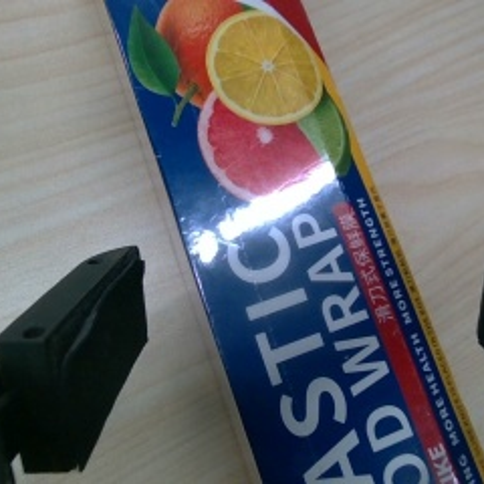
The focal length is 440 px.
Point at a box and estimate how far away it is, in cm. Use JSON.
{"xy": [297, 251], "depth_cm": 9.8}
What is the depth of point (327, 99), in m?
0.11
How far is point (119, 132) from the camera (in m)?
0.15
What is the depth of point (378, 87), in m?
0.18
